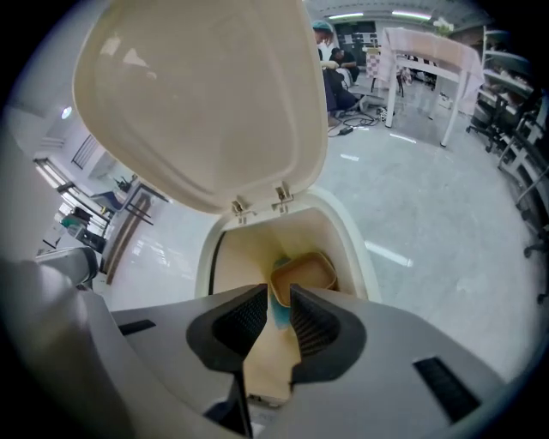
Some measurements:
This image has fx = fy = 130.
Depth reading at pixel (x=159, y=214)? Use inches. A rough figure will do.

Close to 50 inches.

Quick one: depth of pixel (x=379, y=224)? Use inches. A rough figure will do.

Pixel (x=379, y=224) sits about 18 inches away.

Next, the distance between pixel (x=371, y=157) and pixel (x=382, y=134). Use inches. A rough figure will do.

My estimate is 14 inches.

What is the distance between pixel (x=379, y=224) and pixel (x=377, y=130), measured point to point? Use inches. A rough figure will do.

That's roughly 33 inches.

